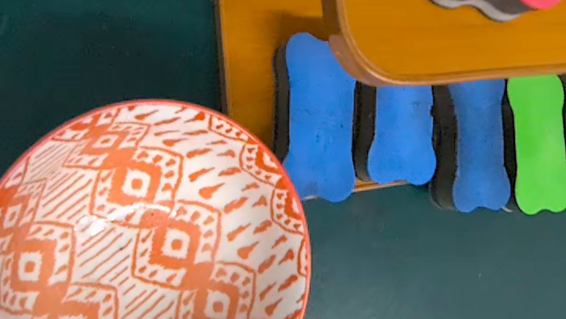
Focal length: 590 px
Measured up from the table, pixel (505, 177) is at 3 cm.
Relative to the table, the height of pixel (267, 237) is 4 cm.
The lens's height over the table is 28 cm.
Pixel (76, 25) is 0 cm above the table.
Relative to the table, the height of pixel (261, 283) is 3 cm.
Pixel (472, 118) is 4 cm above the table.
